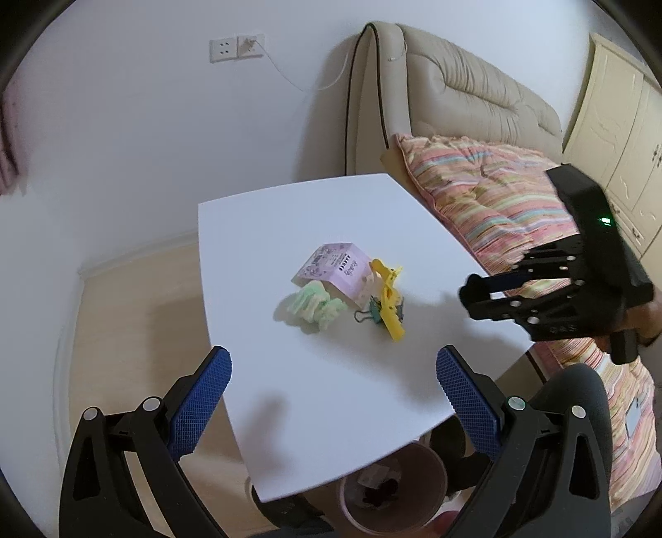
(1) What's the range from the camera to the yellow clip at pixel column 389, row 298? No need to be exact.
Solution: 240 mm
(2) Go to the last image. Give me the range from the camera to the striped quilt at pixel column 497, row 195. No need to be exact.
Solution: 538 mm
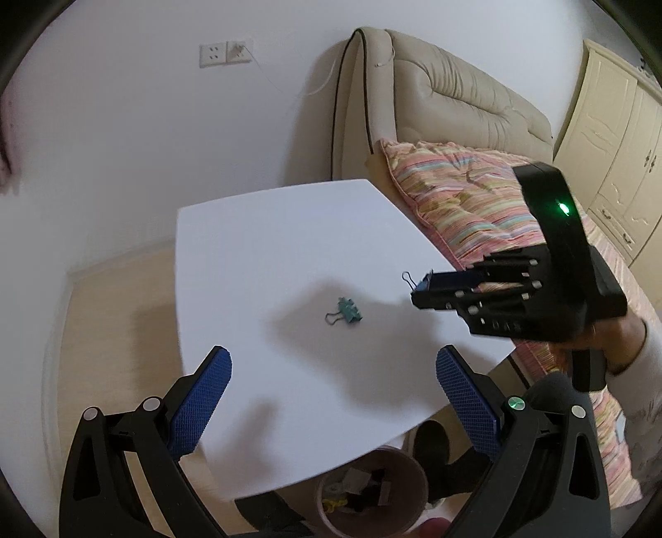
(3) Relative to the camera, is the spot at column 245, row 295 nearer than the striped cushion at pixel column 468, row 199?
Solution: yes
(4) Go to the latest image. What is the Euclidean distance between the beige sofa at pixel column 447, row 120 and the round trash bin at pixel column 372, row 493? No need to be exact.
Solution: 1102 mm
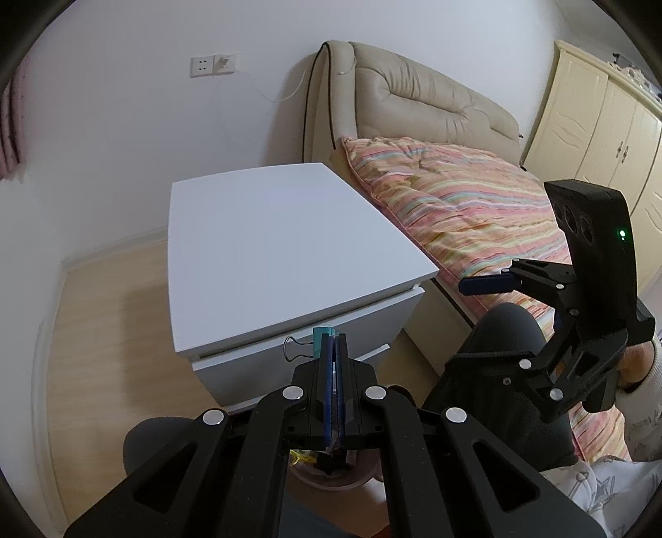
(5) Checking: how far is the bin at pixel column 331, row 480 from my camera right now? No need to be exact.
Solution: 452 mm
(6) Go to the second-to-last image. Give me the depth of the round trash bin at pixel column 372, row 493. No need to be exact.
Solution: 443 mm
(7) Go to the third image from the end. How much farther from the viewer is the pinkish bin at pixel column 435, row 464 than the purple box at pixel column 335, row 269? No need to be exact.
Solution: 122 mm
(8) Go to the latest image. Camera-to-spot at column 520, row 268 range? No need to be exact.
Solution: 186 mm
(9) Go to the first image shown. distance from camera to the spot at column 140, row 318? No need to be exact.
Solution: 708 mm
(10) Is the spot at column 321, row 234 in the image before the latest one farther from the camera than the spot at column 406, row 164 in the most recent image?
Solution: no
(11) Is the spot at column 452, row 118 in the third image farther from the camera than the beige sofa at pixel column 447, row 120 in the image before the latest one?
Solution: yes
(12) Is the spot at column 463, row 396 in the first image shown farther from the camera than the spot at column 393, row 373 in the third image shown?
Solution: no
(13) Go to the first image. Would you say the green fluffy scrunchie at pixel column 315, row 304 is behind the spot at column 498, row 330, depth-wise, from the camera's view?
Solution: no
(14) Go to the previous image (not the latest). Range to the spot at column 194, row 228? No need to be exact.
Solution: 313 mm
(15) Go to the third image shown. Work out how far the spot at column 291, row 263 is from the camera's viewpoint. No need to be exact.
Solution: 307 mm
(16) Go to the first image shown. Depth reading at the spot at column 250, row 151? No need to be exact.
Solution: 793 mm
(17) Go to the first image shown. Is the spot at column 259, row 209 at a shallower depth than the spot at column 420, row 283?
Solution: no
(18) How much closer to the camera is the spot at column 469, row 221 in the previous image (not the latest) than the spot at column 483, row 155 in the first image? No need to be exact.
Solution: 97 mm
